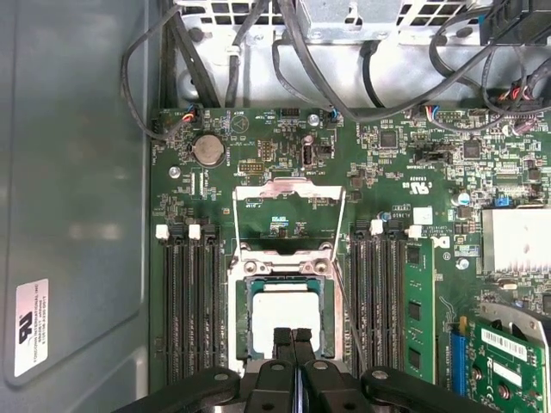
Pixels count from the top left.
- If you stretched a string from pixel [145, 195] straight to pixel [279, 27], how long would it be?
- 15.3cm
- How far is pixel [495, 395] from pixel [244, 231]?
- 17.4cm
- Work out how far pixel [145, 195] is from the camera's viewpoint.
- 22.4cm
